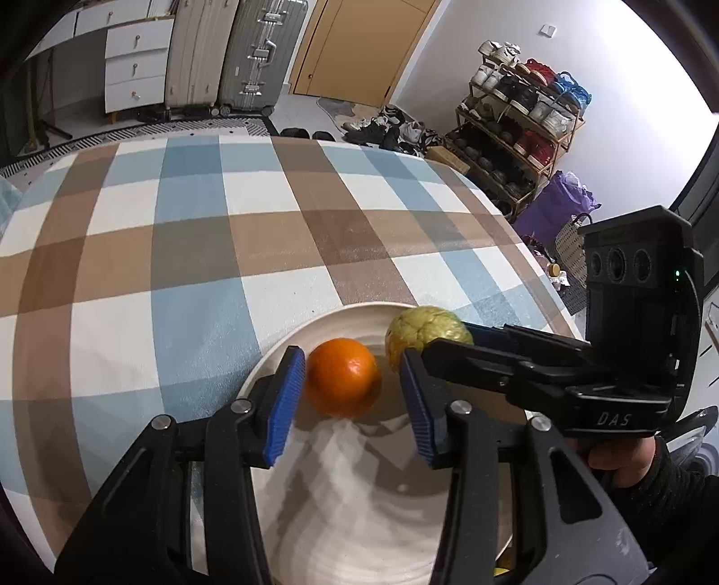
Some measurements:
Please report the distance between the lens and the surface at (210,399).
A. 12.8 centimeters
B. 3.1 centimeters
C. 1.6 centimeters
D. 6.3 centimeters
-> A
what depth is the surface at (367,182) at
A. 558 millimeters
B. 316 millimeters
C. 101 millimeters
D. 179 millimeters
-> B
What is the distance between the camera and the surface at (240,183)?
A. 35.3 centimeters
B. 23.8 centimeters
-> B
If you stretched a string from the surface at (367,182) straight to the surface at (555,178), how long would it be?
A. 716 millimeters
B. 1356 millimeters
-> B
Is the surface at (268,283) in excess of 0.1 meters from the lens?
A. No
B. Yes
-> B
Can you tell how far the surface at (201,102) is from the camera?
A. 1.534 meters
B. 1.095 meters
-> B
